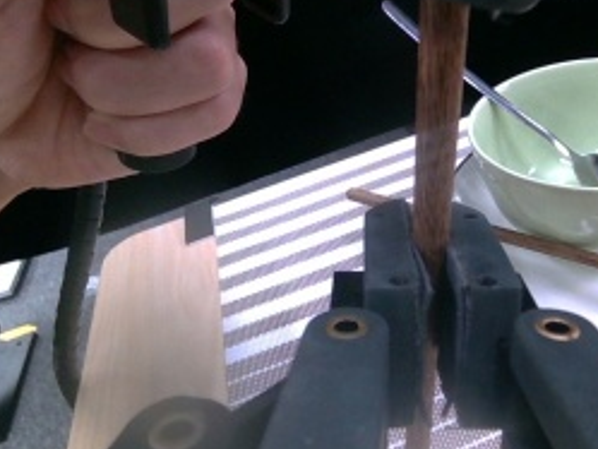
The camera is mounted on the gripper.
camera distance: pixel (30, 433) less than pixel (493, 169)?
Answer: Nope.
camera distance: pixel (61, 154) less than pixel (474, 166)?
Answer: Yep.
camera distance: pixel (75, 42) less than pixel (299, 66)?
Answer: Yep.
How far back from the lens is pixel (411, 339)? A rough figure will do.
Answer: 0.08 m.
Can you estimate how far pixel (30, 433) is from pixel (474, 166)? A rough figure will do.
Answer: 1.21 m.
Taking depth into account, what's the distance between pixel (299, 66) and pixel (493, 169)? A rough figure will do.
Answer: 1.00 m.
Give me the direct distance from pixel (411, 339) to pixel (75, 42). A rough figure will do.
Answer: 0.12 m.
